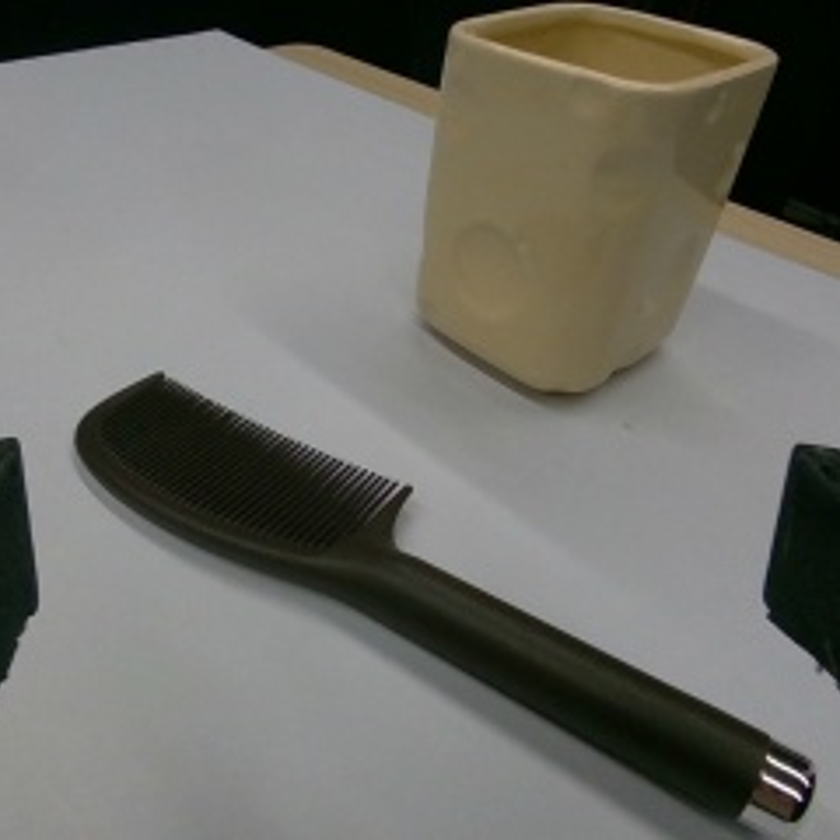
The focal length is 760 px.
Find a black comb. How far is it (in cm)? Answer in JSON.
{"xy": [288, 509], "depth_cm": 21.5}
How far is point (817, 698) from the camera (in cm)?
18.6
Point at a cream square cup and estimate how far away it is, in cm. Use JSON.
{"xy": [600, 96], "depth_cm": 20.1}
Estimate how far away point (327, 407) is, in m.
0.26
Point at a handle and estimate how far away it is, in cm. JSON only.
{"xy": [684, 743], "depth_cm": 15.9}
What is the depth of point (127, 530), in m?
0.22
